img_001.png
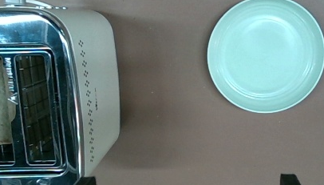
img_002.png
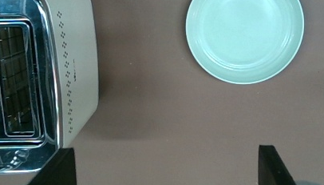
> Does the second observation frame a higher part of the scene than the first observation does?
No.
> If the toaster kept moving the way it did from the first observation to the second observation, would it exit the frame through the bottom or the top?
The top.
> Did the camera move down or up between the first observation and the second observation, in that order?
Down.
